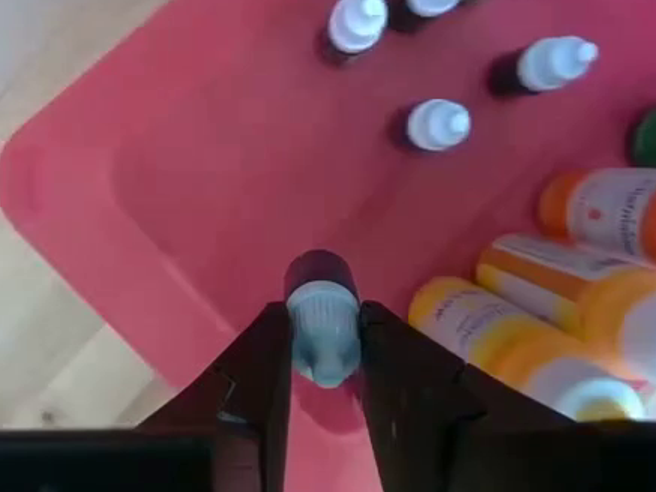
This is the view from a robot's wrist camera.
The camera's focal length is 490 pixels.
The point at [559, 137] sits 8.7 inches from the camera.
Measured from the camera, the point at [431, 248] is 8.7 inches away.
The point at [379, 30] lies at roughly 6.3 inches from the camera.
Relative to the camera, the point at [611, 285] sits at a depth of 6.1 inches.
